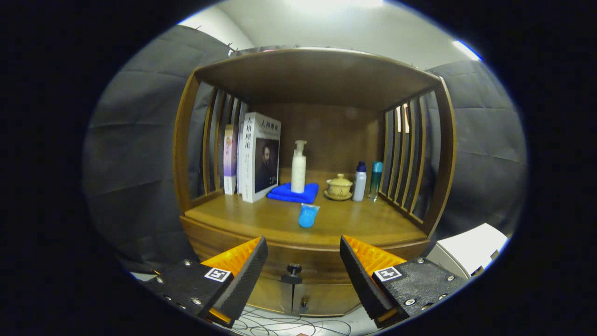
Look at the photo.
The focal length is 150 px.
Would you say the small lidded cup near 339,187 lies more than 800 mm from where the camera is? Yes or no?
No.
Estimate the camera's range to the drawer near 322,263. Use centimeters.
21.4 cm.
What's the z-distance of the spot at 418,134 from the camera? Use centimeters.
29.4 cm.
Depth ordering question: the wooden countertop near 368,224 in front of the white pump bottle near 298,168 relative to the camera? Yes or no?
Yes.
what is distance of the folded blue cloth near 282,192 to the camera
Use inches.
16.7 in.
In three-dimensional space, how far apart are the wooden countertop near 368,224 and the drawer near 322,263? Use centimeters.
13.8 cm.
